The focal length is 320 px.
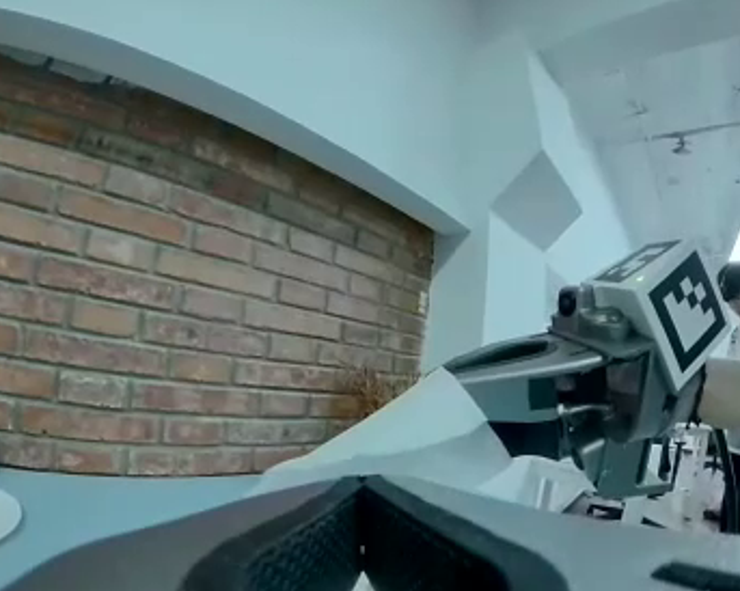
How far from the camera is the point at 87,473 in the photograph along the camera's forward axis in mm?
385

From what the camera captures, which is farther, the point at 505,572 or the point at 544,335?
the point at 544,335

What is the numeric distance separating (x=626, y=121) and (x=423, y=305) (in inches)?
106.53

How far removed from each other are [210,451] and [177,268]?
34.9cm

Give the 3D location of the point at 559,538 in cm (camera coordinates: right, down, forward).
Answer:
(4.3, 5.2, 5.5)

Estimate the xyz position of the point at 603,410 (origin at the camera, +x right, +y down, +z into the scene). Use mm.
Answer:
(138, 66, 163)

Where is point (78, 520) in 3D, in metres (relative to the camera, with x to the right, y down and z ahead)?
(-0.370, 0.282, 0.269)

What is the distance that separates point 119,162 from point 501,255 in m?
0.936

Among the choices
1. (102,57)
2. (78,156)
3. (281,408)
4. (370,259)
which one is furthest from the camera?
(370,259)

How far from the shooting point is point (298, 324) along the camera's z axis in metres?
0.687

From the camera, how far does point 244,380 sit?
59.6 cm

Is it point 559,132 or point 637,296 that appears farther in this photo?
point 559,132

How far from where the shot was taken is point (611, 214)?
256.3 centimetres

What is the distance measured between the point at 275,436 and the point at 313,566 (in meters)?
0.631

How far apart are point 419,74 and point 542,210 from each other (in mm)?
554

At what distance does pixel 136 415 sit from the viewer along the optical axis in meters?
0.458

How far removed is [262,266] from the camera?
0.641m

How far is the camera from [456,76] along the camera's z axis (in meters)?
0.973

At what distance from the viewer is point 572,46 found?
90.9 cm

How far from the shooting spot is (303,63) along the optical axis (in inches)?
22.66

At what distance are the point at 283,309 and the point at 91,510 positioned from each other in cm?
48.9

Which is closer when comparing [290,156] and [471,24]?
[290,156]

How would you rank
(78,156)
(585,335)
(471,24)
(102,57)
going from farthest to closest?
(471,24) > (78,156) > (102,57) > (585,335)
